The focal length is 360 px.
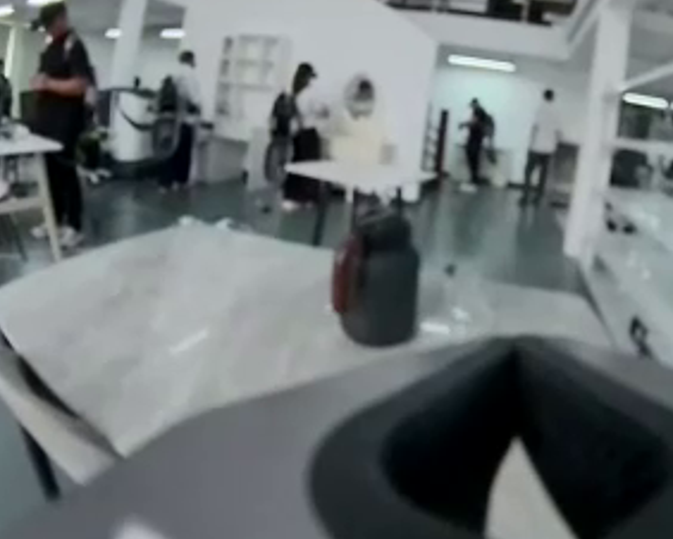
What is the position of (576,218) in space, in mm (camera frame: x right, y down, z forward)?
(2013, -359, 2616)

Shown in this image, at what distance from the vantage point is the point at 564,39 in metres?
3.59

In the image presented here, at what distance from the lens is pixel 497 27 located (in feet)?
12.96

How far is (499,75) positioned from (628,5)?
2863 mm

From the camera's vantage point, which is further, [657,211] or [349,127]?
[349,127]

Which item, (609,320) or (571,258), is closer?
(609,320)

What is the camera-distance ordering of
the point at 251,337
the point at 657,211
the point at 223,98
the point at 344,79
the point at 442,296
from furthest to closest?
the point at 223,98 > the point at 344,79 > the point at 657,211 > the point at 442,296 > the point at 251,337

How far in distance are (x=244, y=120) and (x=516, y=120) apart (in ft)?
12.46

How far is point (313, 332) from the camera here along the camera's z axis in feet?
2.27

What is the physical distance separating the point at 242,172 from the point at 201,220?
178.1cm

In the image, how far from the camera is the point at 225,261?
95.6cm

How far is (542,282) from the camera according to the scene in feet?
7.74

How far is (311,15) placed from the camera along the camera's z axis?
3874 millimetres

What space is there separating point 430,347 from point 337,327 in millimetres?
171

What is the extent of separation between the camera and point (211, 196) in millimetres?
4143

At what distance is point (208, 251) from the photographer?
1.00 metres

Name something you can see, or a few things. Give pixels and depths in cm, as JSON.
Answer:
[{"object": "jug", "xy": [375, 280], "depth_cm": 57.8}]

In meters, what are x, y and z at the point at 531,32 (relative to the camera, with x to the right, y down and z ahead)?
(2.488, -3.319, 3.769)
